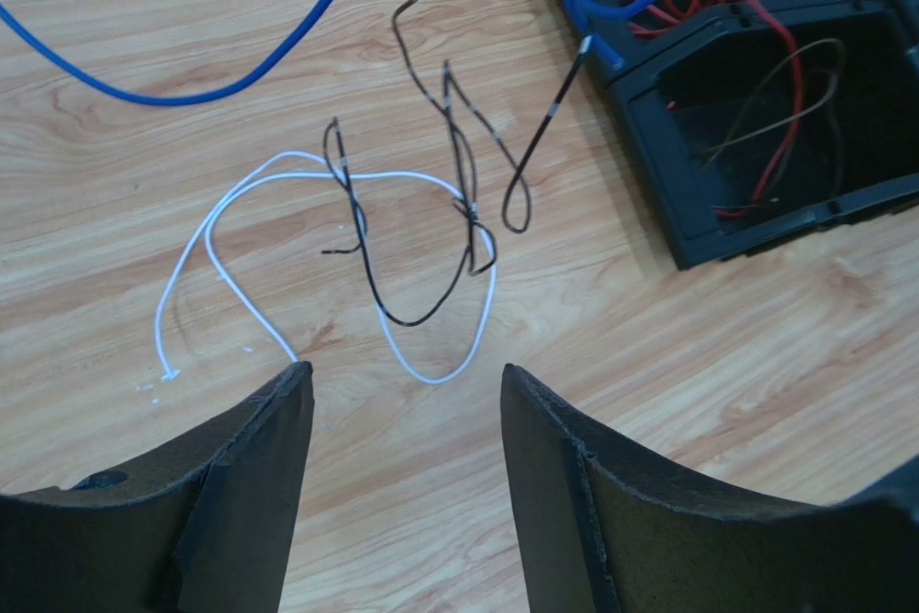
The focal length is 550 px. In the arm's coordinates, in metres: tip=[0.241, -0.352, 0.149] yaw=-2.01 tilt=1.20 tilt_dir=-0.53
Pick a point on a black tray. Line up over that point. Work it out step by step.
Black tray: pixel (802, 223)
Spot straight below the gripper: (345, 432)
Offset right in the image ≈ 0.220 m
Offset up in the image ≈ 0.103 m
Image right, in the arm's axes = (cos(yaw), sin(yaw)) = (cos(-2.01), sin(-2.01)) = (-0.425, -0.905)
Image up, in the arm's axes = (-sin(yaw), cos(yaw)) = (0.905, -0.425)
Move = offset right × image right + offset up × image up = 0.220 × (-0.425, -0.905) + 0.103 × (0.905, -0.425) = (0.000, -0.243) m
Target = tip + move = (0.241, -0.352) + (0.000, -0.243) = (0.241, -0.595) m
Distance to move = √(0.000² + (-0.243)²) = 0.243 m
Already lined up (within 0.02 m)? 0.243 ≥ 0.02, so no
